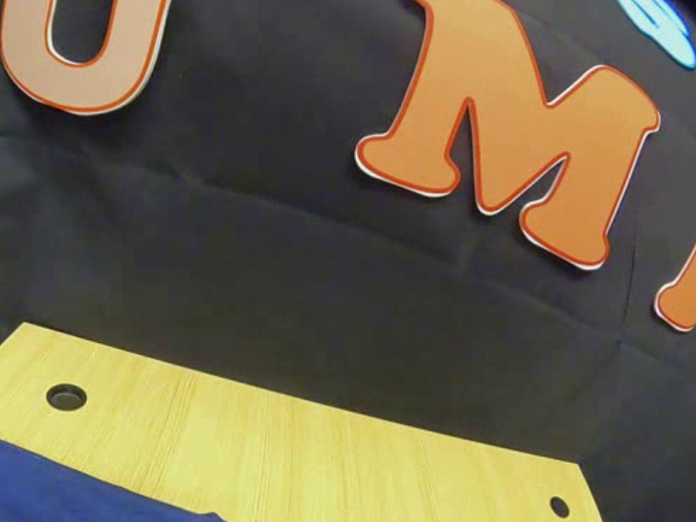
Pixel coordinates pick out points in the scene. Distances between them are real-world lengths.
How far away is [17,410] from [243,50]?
546mm

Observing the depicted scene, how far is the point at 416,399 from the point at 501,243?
12.25 inches

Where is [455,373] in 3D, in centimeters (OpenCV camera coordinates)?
(16.7, 17.0, 64.1)

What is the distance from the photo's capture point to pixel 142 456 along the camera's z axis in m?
0.440

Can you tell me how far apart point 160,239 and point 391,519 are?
50.4 cm

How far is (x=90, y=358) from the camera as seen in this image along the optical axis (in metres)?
0.580

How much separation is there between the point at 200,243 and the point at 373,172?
229 mm

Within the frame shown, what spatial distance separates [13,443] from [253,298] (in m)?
0.365

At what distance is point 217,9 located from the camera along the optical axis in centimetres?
38.7

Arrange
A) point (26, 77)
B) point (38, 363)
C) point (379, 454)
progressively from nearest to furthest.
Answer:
point (26, 77) < point (38, 363) < point (379, 454)

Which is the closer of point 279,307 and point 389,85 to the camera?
point 389,85

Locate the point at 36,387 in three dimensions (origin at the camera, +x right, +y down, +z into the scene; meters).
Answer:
(-0.401, 0.185, 0.466)

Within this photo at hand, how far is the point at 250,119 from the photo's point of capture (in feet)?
1.477

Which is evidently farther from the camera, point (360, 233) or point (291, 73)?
point (360, 233)

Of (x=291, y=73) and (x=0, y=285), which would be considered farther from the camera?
(x=0, y=285)

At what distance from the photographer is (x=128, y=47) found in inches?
15.38

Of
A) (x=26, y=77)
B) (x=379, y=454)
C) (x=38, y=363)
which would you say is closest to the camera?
(x=26, y=77)

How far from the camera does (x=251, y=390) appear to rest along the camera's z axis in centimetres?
66.0

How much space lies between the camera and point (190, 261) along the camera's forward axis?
1.791ft

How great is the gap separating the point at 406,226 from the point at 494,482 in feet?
1.618

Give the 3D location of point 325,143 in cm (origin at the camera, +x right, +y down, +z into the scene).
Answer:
(-1.5, -13.7, 46.8)

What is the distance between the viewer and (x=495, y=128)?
454mm

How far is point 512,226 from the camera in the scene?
51.9 cm
